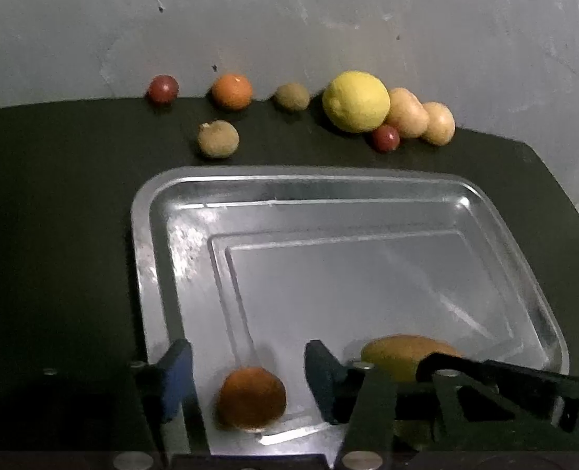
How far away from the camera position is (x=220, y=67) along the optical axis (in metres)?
0.294

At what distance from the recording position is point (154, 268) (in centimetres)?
18.3

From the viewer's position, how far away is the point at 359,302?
0.230m

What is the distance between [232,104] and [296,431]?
0.776 ft

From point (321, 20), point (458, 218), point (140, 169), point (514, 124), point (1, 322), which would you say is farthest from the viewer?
point (514, 124)

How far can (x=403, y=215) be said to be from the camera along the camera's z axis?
29.1cm

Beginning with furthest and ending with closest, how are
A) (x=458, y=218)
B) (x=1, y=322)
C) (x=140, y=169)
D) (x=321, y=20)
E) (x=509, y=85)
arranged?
(x=509, y=85) → (x=458, y=218) → (x=321, y=20) → (x=140, y=169) → (x=1, y=322)

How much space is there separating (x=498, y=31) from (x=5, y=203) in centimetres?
45.9

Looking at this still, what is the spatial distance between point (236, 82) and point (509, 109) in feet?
1.177

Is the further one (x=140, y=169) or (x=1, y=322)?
(x=140, y=169)

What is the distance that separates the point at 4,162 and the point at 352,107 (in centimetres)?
26.3

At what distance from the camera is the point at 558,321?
28.6 centimetres

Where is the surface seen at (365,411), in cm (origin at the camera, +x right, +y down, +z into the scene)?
(1.7, 3.7, 7.6)

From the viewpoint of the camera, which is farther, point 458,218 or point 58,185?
point 458,218

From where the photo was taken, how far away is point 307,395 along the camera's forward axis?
185 mm

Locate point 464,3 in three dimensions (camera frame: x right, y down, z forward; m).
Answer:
(0.169, -0.218, 0.296)

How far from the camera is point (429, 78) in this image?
364mm

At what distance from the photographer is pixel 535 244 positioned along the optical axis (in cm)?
34.1

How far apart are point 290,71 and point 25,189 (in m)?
0.230

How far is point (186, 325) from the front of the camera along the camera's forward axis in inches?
7.34

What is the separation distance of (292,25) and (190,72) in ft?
0.293

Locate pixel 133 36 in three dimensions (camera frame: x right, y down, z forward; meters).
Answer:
(-0.111, -0.148, 0.246)
